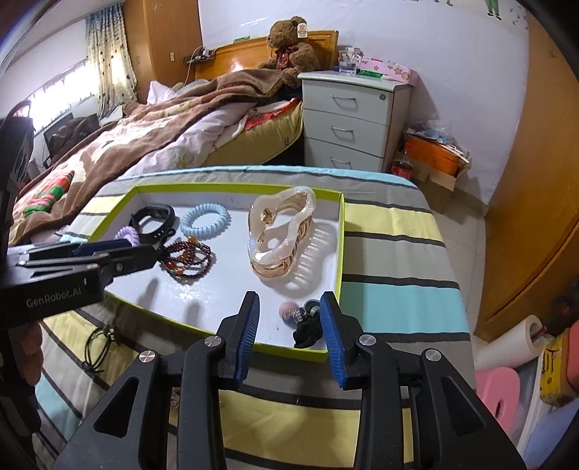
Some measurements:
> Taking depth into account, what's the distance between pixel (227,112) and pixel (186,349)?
About 806 mm
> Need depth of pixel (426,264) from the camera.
About 181 mm
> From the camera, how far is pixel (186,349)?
About 142 mm
